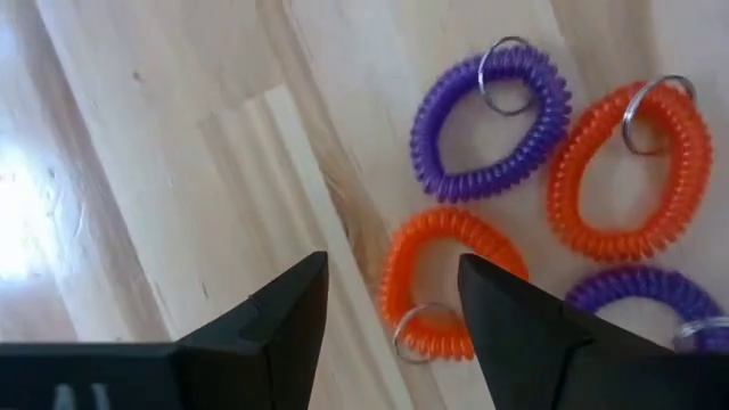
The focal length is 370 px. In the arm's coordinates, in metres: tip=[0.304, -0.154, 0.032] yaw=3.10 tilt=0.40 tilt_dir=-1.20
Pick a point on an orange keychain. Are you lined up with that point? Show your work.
Orange keychain: at (444, 279)
Going straight down, the gripper lands at: (407, 262)
Gap right in the picture ≈ 0.013 m
Gap up in the picture ≈ -0.006 m
Picture right, in the arm's axes = (cos(yaw), sin(yaw)) = (cos(3.10), sin(3.10)) = (-0.999, 0.042)
Picture up, in the arm's axes = (-sin(yaw), cos(yaw)) = (-0.042, -0.999)
Move = gap right × picture right + gap up × picture up = 0.013 × (-0.999, 0.042) + (-0.006) × (-0.042, -0.999) = (-0.013, 0.007) m
Target = tip + move = (0.304, -0.154) + (-0.013, 0.007) = (0.291, -0.147) m
Length of the move = √((-0.013)² + 0.007²) = 0.015 m
Lined up (within 0.02 m)? 0.015 < 0.02, so yes
